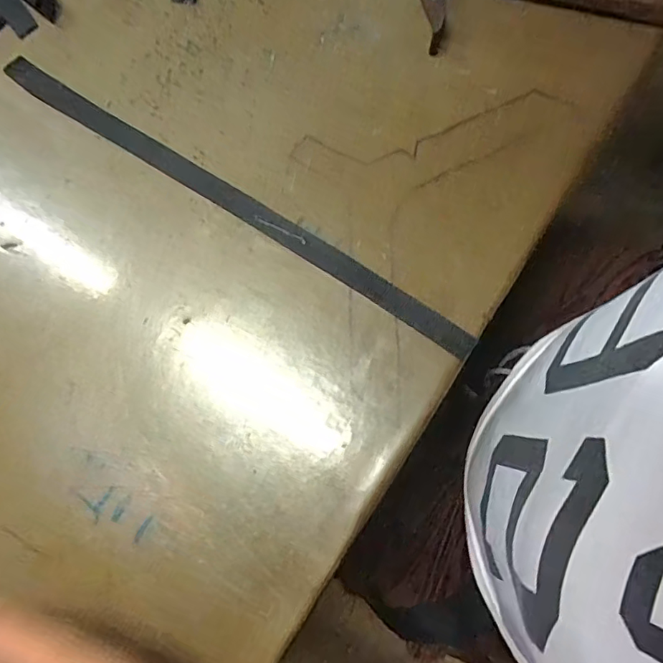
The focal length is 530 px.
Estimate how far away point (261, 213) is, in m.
0.343
